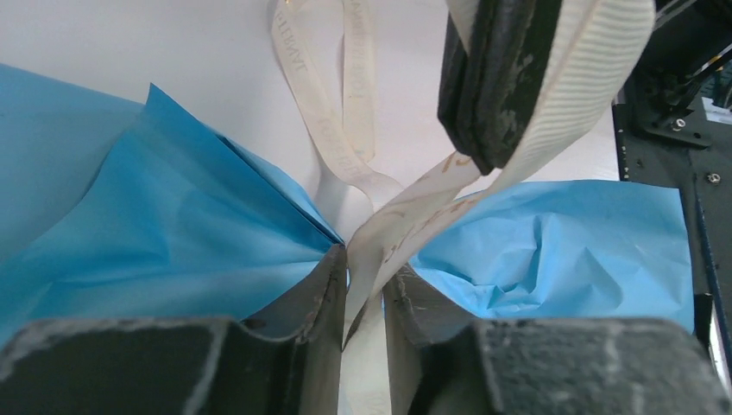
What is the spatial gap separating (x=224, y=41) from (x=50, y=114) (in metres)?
0.17

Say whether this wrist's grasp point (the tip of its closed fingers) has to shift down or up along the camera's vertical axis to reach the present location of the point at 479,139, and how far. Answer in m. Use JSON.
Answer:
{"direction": "up", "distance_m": 0.029}

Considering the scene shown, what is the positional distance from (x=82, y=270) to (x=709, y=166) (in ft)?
1.49

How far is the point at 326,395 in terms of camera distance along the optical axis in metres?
0.07

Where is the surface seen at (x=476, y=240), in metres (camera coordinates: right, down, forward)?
(0.065, 0.019, 0.221)

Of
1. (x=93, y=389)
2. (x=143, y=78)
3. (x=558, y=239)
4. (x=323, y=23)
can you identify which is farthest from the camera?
(x=323, y=23)

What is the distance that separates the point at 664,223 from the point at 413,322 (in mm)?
219

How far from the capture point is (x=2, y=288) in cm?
11.5

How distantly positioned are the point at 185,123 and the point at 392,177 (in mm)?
145

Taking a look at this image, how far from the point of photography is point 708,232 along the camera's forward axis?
0.969ft

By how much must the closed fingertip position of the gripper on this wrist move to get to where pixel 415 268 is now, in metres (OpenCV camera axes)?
(0.027, 0.014, 0.052)

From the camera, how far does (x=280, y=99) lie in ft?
0.96

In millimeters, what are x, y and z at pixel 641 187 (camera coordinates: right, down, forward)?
(150, -12, 201)

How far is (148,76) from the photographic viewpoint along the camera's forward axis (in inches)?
11.25

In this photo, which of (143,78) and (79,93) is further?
(143,78)

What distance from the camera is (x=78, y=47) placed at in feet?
0.95

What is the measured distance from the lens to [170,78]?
288 mm

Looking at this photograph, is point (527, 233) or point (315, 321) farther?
point (527, 233)

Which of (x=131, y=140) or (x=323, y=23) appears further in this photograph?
(x=323, y=23)

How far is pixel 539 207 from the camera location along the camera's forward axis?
0.721 feet

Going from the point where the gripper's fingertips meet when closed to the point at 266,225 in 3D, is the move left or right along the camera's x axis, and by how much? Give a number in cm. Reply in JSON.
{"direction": "left", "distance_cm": 5.6}

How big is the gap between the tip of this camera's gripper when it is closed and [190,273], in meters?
0.08

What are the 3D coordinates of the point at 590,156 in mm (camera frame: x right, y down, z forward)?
(191, -45, 315)

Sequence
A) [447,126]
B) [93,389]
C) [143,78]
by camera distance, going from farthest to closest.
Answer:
[143,78], [447,126], [93,389]

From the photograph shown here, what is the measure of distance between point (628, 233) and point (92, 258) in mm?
277

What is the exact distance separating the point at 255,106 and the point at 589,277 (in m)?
0.26

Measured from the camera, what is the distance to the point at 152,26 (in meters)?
0.31
